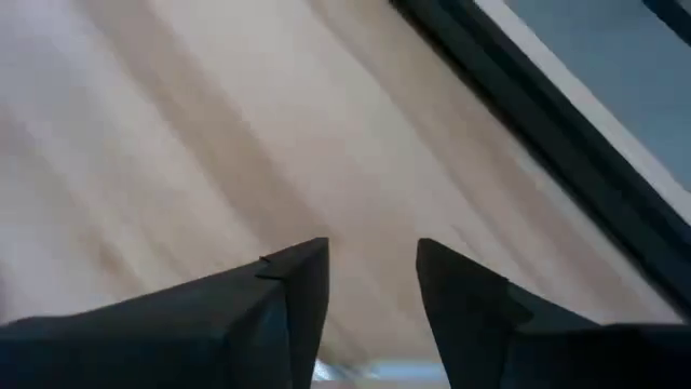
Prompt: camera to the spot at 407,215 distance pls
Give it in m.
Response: 0.169

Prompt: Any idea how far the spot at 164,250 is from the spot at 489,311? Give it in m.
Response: 0.152

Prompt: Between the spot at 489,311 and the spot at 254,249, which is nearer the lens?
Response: spot at 489,311

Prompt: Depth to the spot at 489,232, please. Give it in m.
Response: 0.168

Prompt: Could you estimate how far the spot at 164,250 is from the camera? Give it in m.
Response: 0.167

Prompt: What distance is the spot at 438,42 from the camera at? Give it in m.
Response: 0.175

